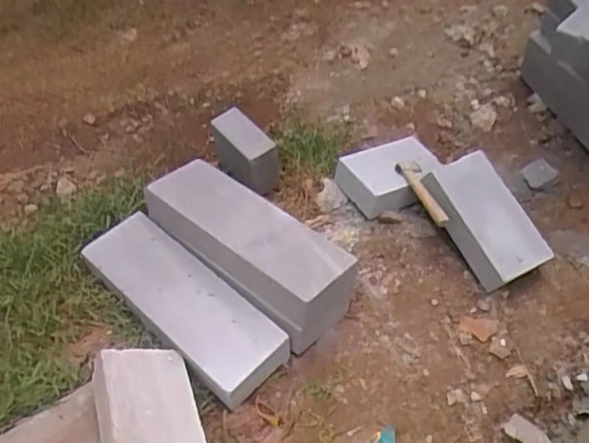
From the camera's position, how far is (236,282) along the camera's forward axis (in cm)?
141.9

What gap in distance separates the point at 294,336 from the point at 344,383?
0.162 m

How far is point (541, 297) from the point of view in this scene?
1617mm

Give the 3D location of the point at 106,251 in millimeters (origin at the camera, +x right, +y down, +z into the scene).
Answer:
(-499, 78, 1523)

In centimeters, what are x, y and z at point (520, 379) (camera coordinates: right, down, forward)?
(57.2, 40.0, 145.3)

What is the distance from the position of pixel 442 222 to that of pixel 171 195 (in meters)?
0.778

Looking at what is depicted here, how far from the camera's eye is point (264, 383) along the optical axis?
136.9cm

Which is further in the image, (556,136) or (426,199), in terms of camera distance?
(556,136)

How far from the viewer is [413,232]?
1.725 m

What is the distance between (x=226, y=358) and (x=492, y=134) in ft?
4.097

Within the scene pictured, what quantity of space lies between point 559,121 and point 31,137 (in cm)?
188.2

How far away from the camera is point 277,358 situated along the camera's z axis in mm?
1374

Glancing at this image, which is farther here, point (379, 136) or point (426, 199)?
point (379, 136)

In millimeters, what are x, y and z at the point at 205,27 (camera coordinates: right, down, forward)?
(-410, -899, 2651)

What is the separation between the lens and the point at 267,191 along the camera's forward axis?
5.914 feet

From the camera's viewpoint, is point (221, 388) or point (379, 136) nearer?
point (221, 388)

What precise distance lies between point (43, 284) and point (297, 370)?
0.694m

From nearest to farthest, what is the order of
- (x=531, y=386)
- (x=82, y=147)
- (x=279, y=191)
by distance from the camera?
(x=531, y=386) → (x=279, y=191) → (x=82, y=147)

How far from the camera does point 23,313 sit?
1458 mm

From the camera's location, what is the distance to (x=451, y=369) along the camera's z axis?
144.1 cm

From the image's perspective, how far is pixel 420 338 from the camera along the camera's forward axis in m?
1.488

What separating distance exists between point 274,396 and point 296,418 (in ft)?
0.234

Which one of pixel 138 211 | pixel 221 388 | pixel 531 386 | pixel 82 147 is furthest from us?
pixel 82 147
